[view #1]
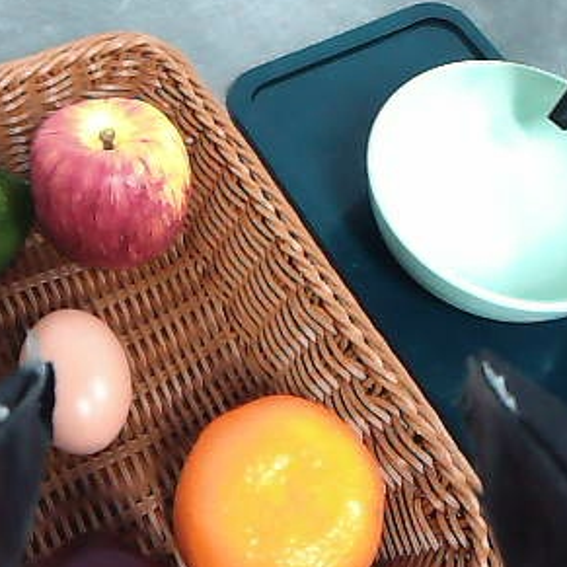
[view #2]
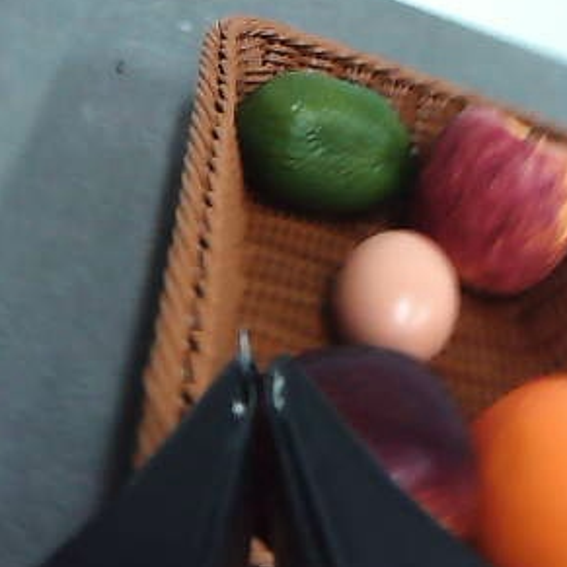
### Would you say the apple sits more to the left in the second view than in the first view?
no

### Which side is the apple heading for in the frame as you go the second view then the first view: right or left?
left

